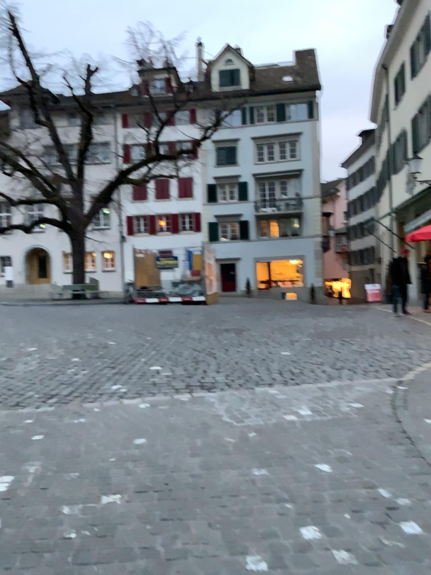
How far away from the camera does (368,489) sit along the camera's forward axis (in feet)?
9.26

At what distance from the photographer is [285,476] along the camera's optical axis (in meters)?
3.01

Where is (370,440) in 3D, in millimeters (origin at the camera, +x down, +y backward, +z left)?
(1186, -3582, -1163)

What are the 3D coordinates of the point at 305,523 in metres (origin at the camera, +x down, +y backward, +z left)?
(1.24, -2.47, -0.47)

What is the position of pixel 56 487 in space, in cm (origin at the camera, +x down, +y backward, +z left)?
(125, -290, 96)

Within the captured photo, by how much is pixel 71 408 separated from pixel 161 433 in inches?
44.3

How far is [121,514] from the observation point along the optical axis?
2.57 metres

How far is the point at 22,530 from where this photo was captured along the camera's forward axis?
7.97ft

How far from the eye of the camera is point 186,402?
463 cm

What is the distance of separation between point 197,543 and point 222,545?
0.39ft

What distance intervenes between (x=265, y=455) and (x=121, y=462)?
985mm

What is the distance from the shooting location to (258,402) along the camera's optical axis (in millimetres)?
4578

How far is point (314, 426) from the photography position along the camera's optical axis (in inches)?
153

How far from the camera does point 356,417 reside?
4.07m

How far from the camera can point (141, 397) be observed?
478cm
